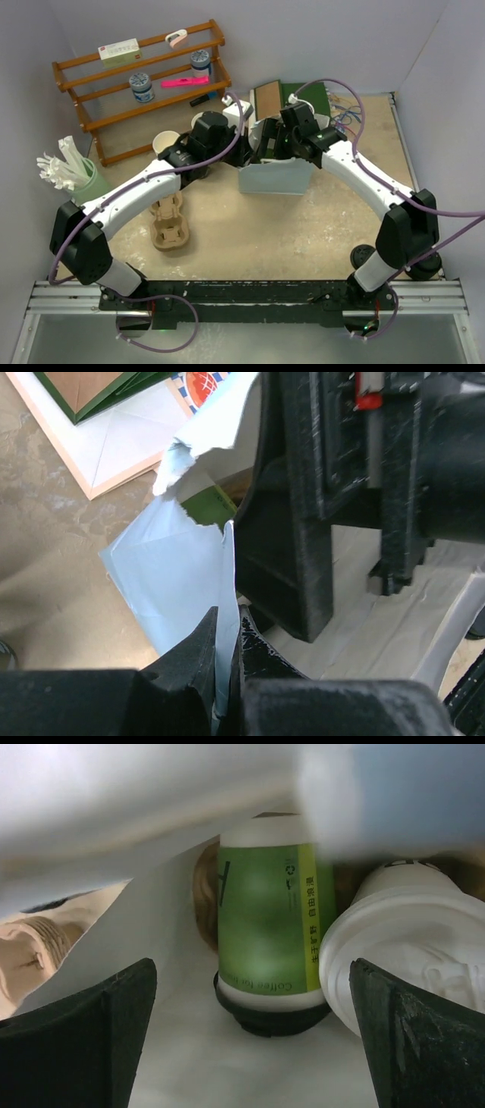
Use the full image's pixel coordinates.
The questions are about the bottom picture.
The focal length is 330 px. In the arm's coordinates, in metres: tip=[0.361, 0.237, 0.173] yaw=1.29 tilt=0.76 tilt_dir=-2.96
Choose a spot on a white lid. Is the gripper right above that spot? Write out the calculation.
White lid: pixel (424, 960)
Spot straight below the gripper: (276, 947)
Gap right in the picture ≈ 0.073 m
Gap up in the picture ≈ 0.001 m
Picture right, in the arm's axes = (cos(yaw), sin(yaw)) = (cos(1.29), sin(1.29)) = (0.277, 0.961)
Picture up, in the arm's axes = (-sin(yaw), cos(yaw)) = (-0.961, 0.277)
Move = gap right × picture right + gap up × picture up = 0.073 × (0.277, 0.961) + 0.001 × (-0.961, 0.277) = (0.019, 0.070) m
Goal = tip + move = (0.361, 0.237) + (0.019, 0.070) = (0.380, 0.307) m
Length of the move = √(0.019² + 0.070²) = 0.073 m
Lined up (within 0.02 m)? 0.073 ≥ 0.02, so no
